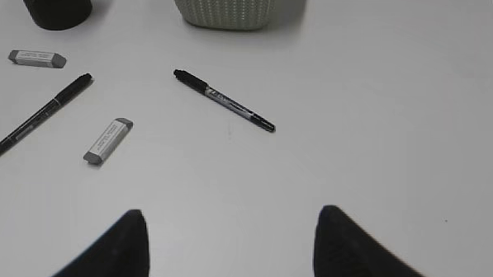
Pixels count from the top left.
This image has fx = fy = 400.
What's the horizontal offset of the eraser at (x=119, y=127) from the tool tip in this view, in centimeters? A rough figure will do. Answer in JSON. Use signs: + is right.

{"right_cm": -11}

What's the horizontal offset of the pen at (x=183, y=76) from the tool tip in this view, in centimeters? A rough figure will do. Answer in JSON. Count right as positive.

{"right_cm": -5}

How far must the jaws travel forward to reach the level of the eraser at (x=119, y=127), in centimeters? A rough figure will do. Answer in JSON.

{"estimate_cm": 30}

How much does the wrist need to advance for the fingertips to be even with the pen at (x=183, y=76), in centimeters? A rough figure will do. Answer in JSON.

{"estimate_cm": 36}

